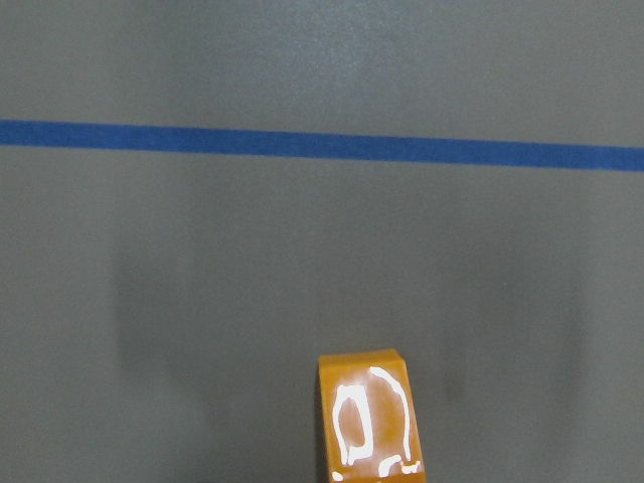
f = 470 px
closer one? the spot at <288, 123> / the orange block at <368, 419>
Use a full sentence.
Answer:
Of the spot at <288, 123> and the orange block at <368, 419>, the shallower in depth is the orange block at <368, 419>.
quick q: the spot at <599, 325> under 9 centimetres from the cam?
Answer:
nope
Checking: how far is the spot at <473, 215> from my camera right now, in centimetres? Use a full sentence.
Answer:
The distance between the lens and the spot at <473, 215> is 18.6 centimetres.
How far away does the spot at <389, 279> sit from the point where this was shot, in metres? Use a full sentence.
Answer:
From where the picture was taken, the spot at <389, 279> is about 0.184 metres away.
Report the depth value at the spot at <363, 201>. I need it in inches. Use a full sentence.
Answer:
Looking through the camera, the spot at <363, 201> is about 7.2 inches away.
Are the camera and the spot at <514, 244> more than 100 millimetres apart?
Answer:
yep
